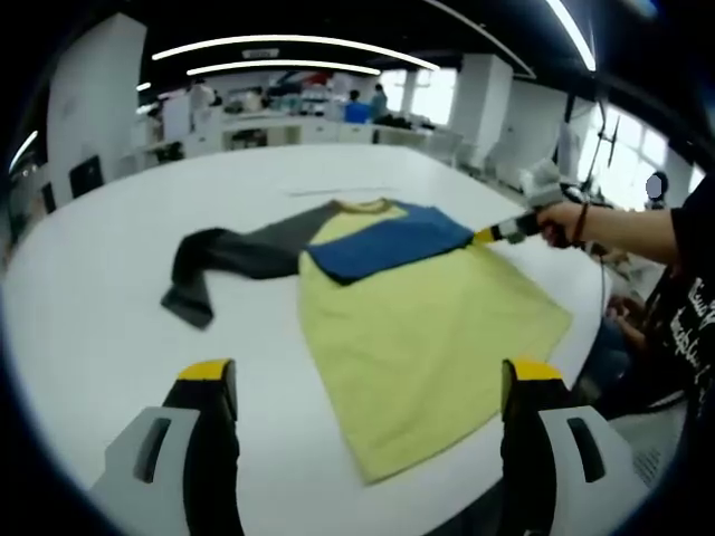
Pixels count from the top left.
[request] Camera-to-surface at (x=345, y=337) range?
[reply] It's 22.5 cm away.
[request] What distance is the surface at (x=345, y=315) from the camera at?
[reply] 24.7 cm, roughly.
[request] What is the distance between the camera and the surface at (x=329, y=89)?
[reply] The surface at (x=329, y=89) sits about 464.4 cm away.
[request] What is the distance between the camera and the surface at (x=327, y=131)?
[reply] Estimated at 211.1 cm.
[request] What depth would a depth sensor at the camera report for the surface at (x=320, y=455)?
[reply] Somewhere near 13.2 cm.
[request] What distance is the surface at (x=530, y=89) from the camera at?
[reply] Estimated at 297.0 cm.
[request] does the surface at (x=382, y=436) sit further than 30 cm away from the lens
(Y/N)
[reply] N.
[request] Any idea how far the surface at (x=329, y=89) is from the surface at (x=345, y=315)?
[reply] Approximately 619.6 cm.
